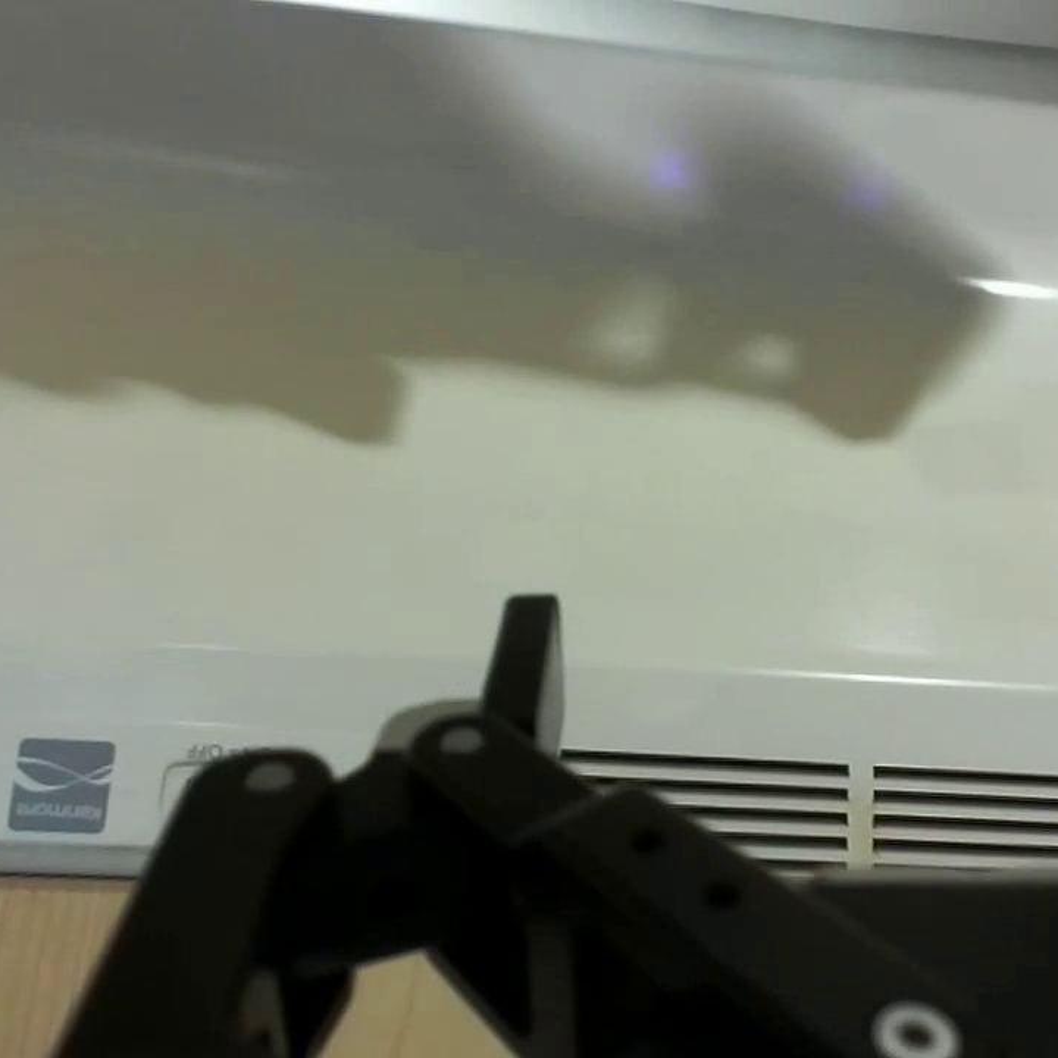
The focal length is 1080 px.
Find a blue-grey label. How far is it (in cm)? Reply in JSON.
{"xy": [65, 769], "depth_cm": 27.5}
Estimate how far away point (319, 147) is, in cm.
16.9
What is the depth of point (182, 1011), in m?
0.079
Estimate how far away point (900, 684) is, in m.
0.310
